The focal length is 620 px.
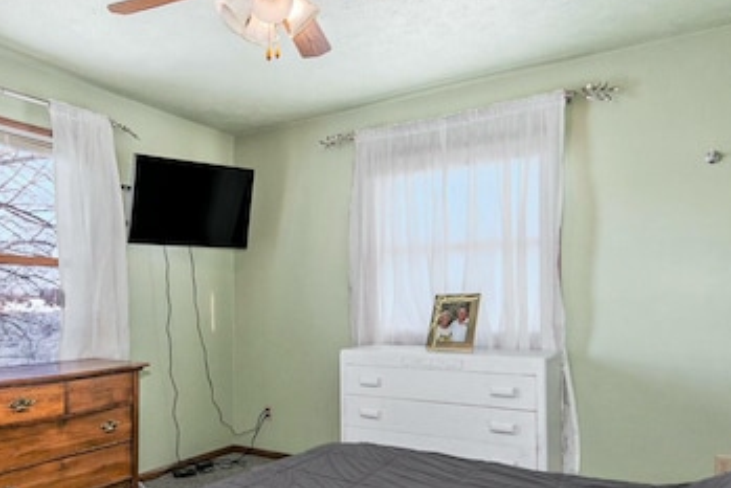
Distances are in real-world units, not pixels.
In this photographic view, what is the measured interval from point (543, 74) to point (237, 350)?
2.81m

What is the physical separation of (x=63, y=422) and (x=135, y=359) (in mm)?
1114

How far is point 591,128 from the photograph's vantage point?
3.69 meters

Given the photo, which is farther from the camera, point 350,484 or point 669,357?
point 669,357

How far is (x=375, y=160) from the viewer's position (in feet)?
13.7

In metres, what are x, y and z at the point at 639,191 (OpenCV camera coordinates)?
(1.39, -0.26, 3.56)

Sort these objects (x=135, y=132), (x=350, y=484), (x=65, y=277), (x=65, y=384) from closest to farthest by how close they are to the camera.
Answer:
(x=350, y=484)
(x=65, y=384)
(x=65, y=277)
(x=135, y=132)

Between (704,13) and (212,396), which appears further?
(212,396)

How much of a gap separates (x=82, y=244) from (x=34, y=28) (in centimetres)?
115

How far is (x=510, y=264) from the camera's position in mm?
3740

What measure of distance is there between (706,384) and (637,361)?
12.0 inches

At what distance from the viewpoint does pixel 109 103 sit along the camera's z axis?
3748 millimetres

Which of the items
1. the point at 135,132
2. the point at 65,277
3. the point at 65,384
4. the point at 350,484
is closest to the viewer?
the point at 350,484

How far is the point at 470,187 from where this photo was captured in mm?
3885

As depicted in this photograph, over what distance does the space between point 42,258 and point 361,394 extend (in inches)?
78.3

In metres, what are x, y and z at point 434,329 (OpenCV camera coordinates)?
(0.38, 0.52, 3.77)

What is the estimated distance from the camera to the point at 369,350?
3650mm

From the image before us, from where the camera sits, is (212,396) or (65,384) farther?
(212,396)

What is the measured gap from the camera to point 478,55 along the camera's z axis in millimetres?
3548

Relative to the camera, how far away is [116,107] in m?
3.79

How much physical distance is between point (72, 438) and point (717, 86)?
11.8 ft

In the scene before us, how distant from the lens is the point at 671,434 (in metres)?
3.38

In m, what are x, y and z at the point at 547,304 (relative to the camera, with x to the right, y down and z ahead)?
(0.97, 0.35, 3.62)
